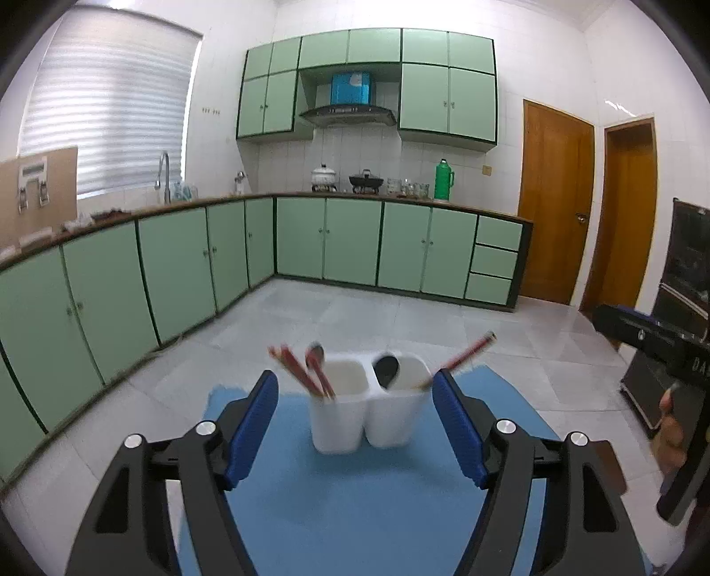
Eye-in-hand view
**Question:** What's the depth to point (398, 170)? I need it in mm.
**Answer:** 2309 millimetres

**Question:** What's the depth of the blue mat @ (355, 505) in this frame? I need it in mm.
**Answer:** 258 millimetres

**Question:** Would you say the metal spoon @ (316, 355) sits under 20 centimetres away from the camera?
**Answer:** no

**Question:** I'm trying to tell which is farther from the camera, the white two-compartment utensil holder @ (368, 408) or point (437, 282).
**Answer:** point (437, 282)

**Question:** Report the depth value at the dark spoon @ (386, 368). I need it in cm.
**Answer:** 33.7 centimetres

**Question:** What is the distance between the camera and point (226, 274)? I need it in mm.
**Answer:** 1708 millimetres

